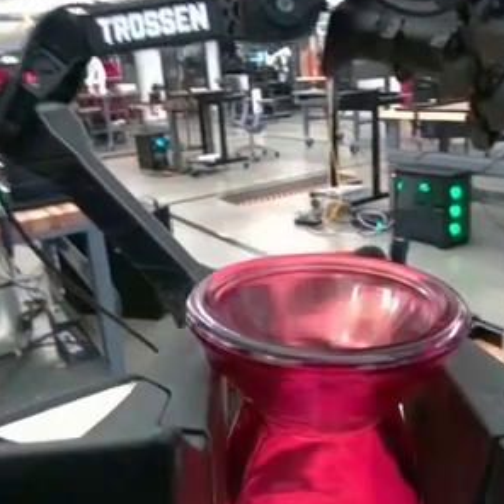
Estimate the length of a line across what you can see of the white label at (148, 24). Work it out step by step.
Physical span ~ 8.7 cm
Endpoints: (102, 32), (207, 15)
Apparent span = sqrt((207 - 102)**2 + (32 - 15)**2) = 106 px
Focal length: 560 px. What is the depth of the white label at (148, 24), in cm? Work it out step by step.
Depth = focal length * physical span / apparent span = 560 * 8.7 / 106 = 46.0 cm
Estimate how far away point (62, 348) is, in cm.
201.7
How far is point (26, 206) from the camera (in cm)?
166.2
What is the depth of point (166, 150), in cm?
588.5
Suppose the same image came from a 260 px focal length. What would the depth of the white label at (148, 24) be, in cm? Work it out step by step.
Depth = focal length * physical span / apparent span = 260 * 8.7 / 106 = 21.3 cm
